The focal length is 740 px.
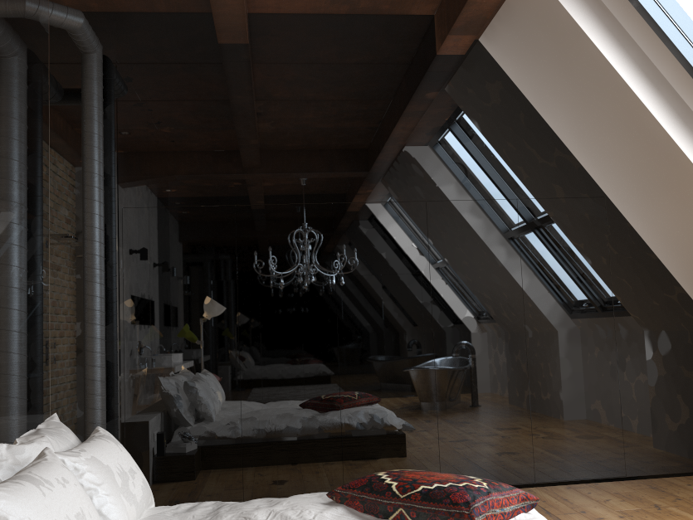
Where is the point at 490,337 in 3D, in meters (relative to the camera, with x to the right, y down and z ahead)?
(1.01, 0.54, 5.11)

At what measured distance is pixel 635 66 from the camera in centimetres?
423

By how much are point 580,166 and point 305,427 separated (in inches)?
106

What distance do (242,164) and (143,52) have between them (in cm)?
103

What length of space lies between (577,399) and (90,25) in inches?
167

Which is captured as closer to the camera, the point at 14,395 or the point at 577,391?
the point at 14,395

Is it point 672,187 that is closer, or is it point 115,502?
point 115,502

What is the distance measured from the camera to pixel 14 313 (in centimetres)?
345

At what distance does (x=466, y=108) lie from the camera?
5258 mm

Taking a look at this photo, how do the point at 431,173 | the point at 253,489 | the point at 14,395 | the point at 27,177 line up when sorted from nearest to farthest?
the point at 14,395, the point at 27,177, the point at 253,489, the point at 431,173

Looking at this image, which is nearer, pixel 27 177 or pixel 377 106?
pixel 27 177

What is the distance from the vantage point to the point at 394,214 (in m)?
5.13

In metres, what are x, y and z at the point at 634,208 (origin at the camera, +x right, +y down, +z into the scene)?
(2.02, -0.36, 5.10)

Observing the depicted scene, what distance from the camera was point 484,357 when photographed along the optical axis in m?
5.09

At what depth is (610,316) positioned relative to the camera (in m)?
5.21

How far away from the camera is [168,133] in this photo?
504 centimetres

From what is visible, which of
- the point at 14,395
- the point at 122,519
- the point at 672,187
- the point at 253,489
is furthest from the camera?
the point at 253,489

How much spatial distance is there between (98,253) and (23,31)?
147 cm

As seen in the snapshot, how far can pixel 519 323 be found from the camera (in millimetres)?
5140

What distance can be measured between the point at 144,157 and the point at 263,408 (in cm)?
186

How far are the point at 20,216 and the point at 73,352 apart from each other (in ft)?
4.99

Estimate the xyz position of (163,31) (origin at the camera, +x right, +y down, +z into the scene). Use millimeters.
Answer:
(-1256, -1578, 5104)

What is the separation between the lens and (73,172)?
4.95m
